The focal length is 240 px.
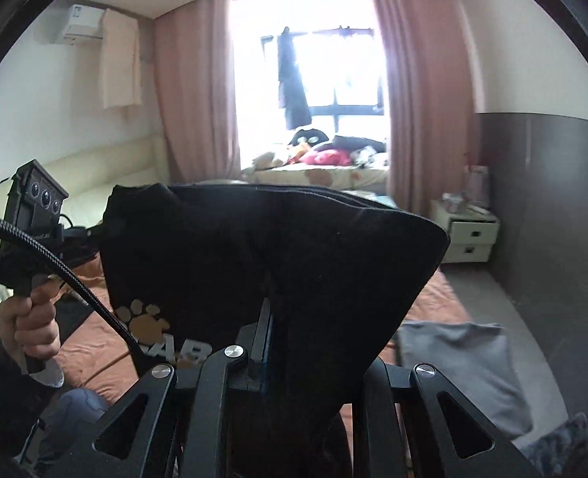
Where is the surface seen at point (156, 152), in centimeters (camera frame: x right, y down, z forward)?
(-114.8, -72.4, 176.9)

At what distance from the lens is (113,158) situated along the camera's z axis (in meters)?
1.344

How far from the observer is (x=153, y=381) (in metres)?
0.063

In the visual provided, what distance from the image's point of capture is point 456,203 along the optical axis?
53.74 inches

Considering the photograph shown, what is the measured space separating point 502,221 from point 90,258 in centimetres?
188.7

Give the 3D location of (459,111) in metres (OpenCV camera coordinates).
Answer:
(1.228, -0.957, 1.368)

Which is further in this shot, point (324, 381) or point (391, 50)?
point (391, 50)

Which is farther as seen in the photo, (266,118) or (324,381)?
(266,118)

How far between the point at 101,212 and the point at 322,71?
2.054 meters

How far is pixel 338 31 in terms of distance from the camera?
1615 mm

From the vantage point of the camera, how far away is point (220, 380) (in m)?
0.068

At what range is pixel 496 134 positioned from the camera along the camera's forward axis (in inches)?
45.76

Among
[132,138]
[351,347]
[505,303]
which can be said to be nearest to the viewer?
[351,347]

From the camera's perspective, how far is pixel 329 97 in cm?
194.3

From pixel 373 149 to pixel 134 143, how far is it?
1920mm

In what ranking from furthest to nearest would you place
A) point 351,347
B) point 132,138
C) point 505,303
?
1. point 132,138
2. point 505,303
3. point 351,347

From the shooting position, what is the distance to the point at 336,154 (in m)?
1.924

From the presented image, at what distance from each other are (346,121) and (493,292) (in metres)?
1.809

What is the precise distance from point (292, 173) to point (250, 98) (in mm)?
754

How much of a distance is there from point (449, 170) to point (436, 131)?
304 millimetres

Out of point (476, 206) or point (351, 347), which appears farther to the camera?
point (476, 206)

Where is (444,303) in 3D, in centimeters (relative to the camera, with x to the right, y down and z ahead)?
(44.2, 18.6, 61.8)

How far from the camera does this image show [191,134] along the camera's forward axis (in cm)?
176.2
